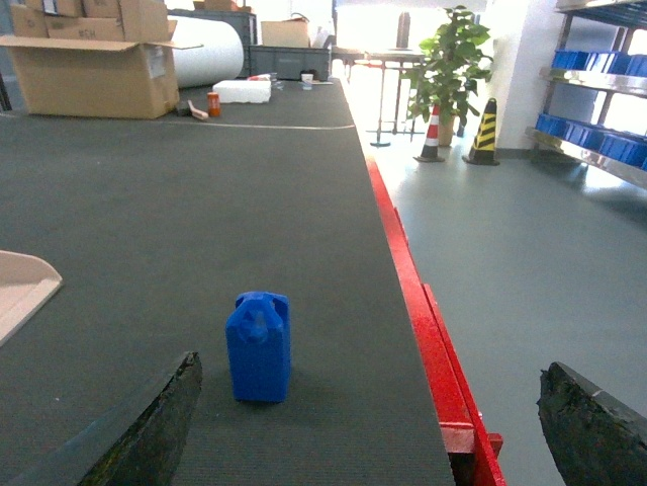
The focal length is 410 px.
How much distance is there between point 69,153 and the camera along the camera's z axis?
1.06m

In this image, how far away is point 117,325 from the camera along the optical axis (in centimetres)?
45.2

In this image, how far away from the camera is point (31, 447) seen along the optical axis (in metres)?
0.32

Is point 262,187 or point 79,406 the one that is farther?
point 262,187

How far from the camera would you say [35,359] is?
401mm

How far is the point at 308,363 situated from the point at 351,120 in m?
1.39

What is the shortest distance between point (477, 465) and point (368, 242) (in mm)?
388

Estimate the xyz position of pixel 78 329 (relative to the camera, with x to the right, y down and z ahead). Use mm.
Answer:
(-277, 86, 443)

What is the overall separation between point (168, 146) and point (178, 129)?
249 millimetres

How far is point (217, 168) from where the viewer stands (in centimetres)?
99.5

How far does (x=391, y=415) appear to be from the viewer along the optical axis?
0.35m

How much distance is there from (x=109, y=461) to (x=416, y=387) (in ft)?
1.15

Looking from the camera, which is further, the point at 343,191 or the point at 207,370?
the point at 343,191

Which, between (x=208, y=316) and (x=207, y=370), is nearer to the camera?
(x=207, y=370)

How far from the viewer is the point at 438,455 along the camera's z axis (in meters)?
0.32

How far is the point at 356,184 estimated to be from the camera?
0.92 metres

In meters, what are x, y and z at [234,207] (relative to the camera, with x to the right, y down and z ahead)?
(-0.187, -0.086, 0.787)

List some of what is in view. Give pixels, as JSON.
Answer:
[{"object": "striped cone", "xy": [485, 133]}, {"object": "potted plant", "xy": [450, 61]}]
